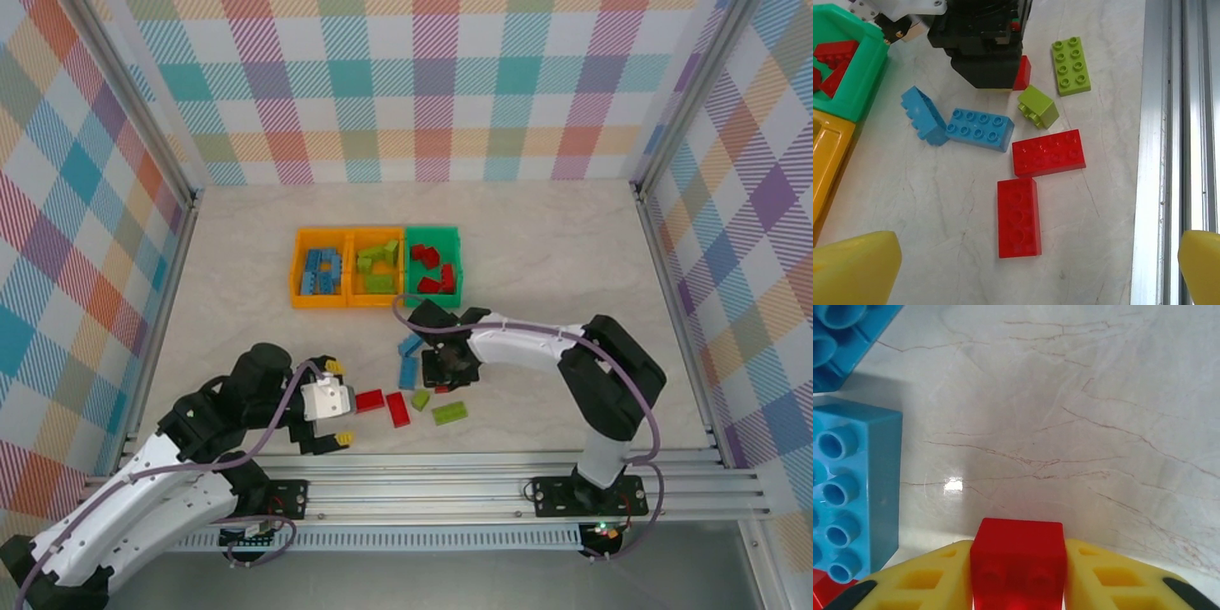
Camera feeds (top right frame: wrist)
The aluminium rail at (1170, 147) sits 19.9 cm from the gripper's fingertips.
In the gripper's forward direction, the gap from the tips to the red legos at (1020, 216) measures 11.4 cm.
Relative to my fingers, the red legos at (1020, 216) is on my left.
